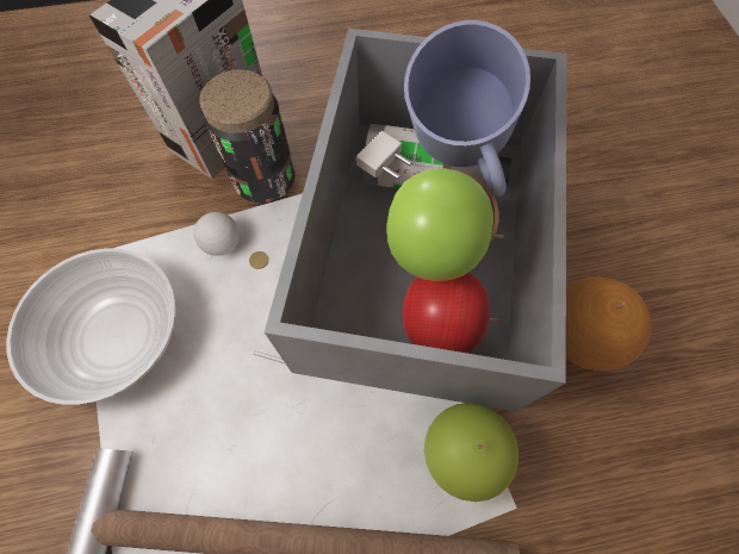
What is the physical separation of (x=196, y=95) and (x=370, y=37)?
0.551 feet

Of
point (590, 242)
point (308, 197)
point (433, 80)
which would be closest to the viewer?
point (308, 197)

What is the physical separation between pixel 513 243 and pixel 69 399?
1.374 feet

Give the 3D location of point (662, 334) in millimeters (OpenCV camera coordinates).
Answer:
(273, 53, 443)

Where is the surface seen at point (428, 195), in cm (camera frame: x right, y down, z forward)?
(4.0, -5.4, 31.8)

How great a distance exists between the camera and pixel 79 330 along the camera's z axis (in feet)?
1.456

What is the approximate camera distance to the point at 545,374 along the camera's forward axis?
1.010 feet

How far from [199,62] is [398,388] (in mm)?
333

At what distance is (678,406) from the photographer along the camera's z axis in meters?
0.416

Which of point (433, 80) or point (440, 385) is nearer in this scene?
point (440, 385)

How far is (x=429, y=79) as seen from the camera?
0.408 metres

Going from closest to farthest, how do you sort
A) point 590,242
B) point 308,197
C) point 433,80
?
point 308,197
point 433,80
point 590,242

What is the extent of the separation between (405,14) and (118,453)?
598 mm

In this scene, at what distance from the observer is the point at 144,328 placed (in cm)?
44.5

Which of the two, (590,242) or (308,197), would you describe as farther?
(590,242)

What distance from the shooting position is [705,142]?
53.4 centimetres

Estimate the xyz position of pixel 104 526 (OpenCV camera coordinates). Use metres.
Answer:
(-0.199, 0.187, 0.359)

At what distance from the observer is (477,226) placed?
1.048 ft

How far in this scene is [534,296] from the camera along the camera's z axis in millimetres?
377

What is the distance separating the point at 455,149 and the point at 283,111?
0.281m

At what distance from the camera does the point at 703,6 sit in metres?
0.627

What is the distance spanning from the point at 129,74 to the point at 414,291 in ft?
1.054
